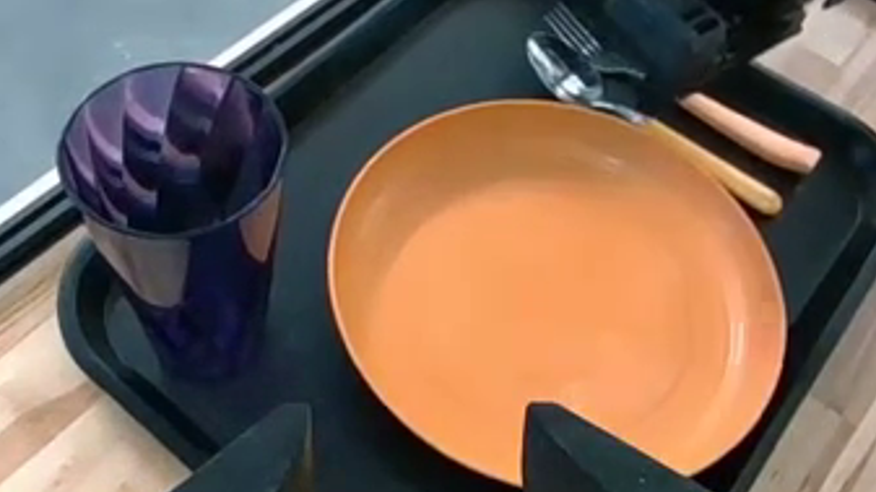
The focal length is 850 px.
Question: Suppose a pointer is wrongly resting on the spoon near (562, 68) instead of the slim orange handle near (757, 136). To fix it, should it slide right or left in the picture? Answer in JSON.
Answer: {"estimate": "right"}

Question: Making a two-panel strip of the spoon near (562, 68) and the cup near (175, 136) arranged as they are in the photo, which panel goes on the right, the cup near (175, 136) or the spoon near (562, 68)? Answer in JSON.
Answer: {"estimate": "the spoon"}

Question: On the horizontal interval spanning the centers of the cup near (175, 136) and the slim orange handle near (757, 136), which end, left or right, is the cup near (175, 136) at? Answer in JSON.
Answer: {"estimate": "left"}

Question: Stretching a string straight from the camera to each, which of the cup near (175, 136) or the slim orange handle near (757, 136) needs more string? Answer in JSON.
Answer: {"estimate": "the slim orange handle"}

